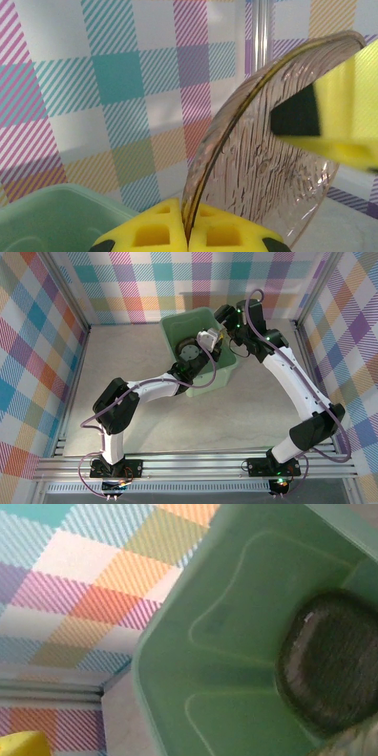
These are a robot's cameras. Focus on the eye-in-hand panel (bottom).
Is the bin at [165, 659] on the left or right of the gripper as seen in the photo?
Left
How far to go forward till I'm level with the bin at [165, 659]? No need to be exact.
~29 centimeters
